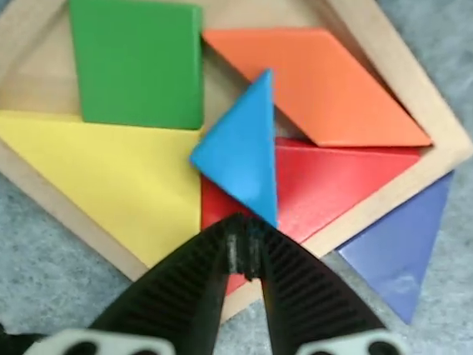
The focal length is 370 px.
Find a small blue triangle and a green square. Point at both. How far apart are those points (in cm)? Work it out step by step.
Small blue triangle: pixel (240, 151), depth: about 10.9 cm
Green square: pixel (136, 59), depth: about 10.6 cm
Gap in the image plane: about 3.9 cm
Depth gap = 10.9 - 10.6 = 0.3 cm
Total distance = sqrt(gap in the image plane^2 + depth gap^2) = sqrt(3.9^2 + 0.3^2) = 3.9 cm
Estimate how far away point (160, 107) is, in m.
0.111
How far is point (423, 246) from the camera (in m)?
0.130
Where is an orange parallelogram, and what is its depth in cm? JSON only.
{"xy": [327, 84], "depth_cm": 10.8}
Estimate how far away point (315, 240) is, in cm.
12.8
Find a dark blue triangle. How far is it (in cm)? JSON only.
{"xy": [402, 247], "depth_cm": 13.0}
